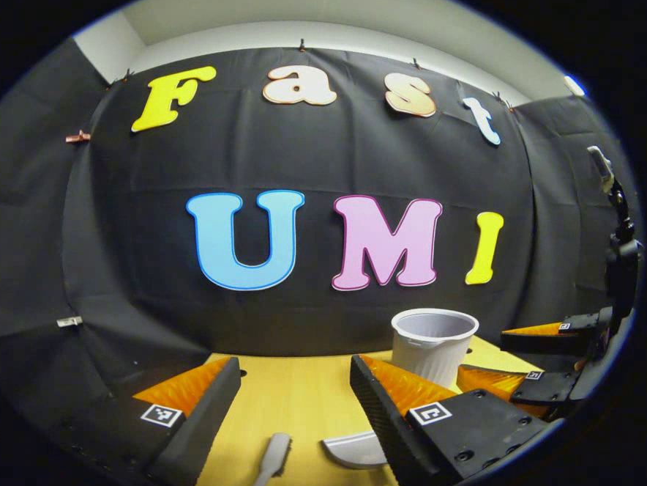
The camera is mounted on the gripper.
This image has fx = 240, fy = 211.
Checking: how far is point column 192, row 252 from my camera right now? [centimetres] 51.7cm
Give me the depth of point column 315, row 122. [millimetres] 527mm
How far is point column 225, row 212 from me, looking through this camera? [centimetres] 52.0cm
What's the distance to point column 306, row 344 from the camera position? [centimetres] 60.1cm
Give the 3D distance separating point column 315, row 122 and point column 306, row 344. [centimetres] 67.4cm
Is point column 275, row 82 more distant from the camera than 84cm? no
